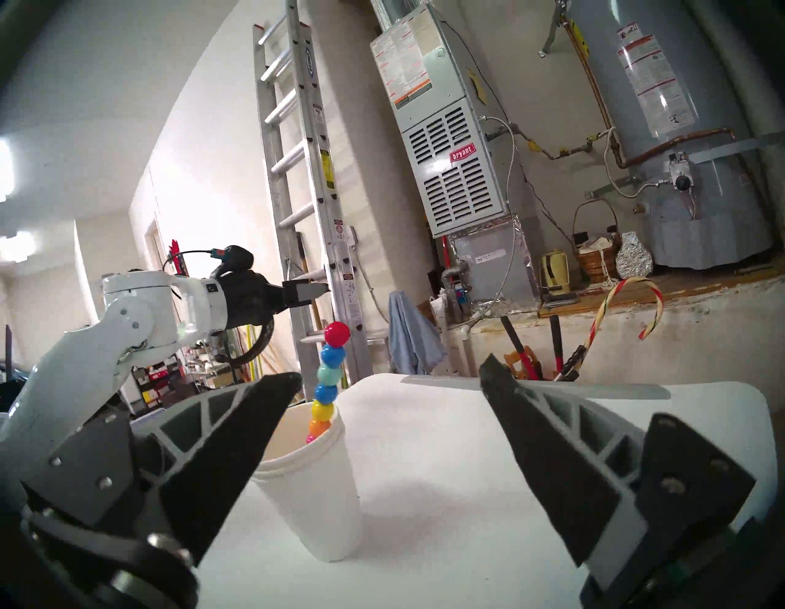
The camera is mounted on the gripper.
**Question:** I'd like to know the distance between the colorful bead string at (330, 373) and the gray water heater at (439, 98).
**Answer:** 1.362 m

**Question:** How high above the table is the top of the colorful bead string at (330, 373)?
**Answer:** 0.197 m

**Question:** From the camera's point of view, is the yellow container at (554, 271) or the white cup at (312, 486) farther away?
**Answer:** The yellow container

